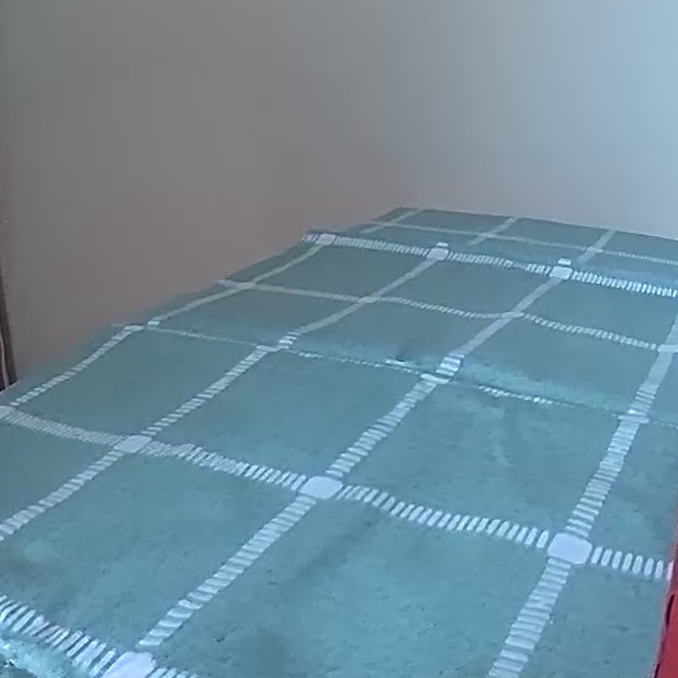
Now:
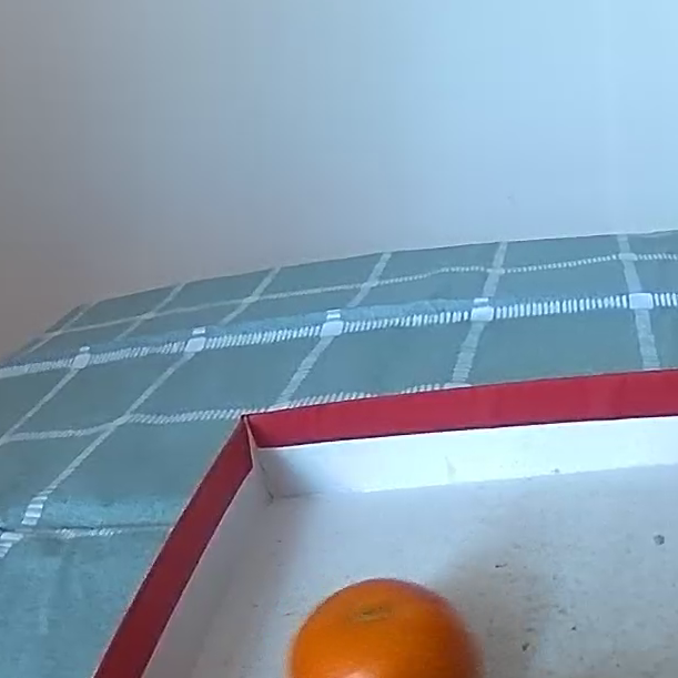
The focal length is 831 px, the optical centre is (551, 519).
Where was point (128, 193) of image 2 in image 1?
[457, 119]
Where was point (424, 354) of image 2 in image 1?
out of view
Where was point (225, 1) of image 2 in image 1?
out of view
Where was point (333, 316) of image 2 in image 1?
out of view
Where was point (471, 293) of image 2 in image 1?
out of view
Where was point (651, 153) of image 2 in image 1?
out of view
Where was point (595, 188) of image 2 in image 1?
out of view
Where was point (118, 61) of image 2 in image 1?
out of view
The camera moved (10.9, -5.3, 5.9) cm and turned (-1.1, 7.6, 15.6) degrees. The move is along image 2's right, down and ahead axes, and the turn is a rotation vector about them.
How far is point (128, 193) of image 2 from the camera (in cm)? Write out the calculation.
Match in image 1: (457, 119)
Lens distortion: too large to triangulate
Depth by eye ≈ 70.2 cm
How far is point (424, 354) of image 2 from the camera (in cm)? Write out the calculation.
Match in image 1: out of view, so can't triangulate
Depth by eye ≈ 41.5 cm
